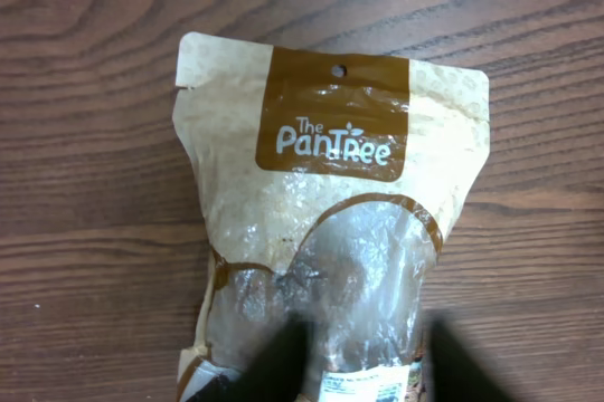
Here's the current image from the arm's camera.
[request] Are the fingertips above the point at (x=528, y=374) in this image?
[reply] yes
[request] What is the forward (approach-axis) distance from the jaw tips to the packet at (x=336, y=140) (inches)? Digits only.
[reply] 3.8
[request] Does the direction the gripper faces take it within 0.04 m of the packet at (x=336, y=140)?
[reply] yes
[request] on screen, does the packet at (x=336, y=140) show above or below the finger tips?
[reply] above
